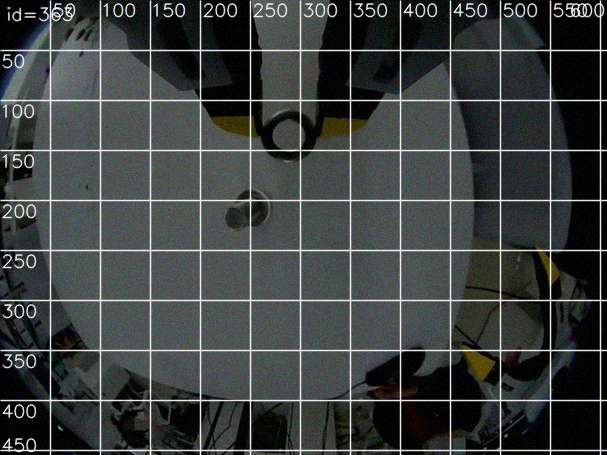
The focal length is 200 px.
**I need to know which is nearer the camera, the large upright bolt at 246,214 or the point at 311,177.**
large upright bolt at 246,214

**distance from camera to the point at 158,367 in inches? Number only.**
11.3

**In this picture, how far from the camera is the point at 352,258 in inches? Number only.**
8.4

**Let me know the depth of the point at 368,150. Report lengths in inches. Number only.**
7.4

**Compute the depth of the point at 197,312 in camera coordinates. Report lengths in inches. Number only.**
9.3

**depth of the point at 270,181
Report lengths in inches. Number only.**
7.8

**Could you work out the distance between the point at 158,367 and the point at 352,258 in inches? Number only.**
18.9

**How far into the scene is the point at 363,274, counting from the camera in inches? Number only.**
8.5

